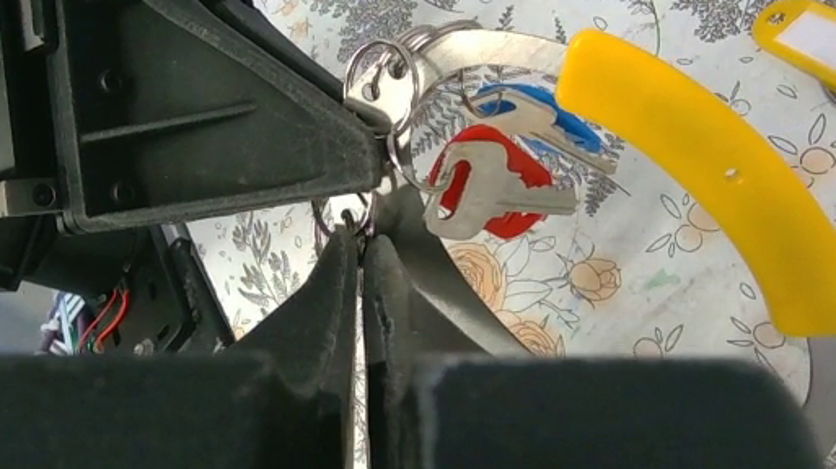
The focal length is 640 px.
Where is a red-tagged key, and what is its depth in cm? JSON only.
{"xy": [510, 225], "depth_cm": 16.1}
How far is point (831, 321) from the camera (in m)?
0.124
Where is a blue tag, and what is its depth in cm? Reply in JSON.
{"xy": [499, 108], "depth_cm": 15.9}
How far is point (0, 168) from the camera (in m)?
0.167
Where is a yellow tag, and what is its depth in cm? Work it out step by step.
Location: (828, 43)
Edge pixels: (809, 72), (834, 10)
Apparent size = √((834 − 809)² + (72 − 10)²) = 67 px
Actual size ≈ 2.3 cm
Depth = focal length × actual size ÷ apparent size = 640 × 2.3 ÷ 67 = 22.0 cm
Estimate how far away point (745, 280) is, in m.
0.201
